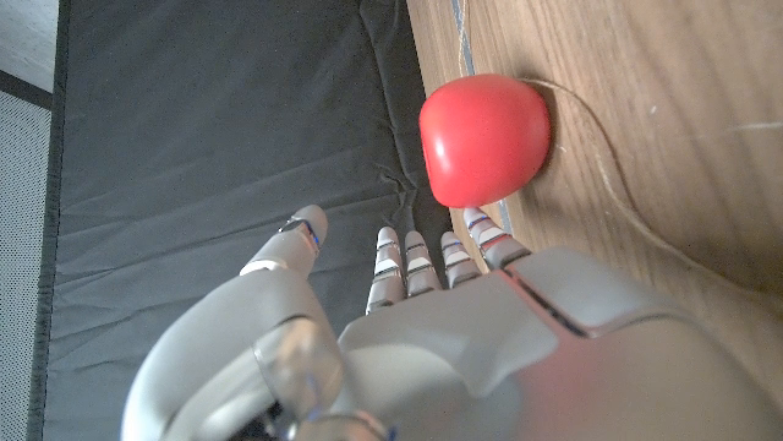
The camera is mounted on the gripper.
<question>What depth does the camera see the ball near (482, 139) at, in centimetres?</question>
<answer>14.1</answer>
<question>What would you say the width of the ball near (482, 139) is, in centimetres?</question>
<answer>7.0</answer>
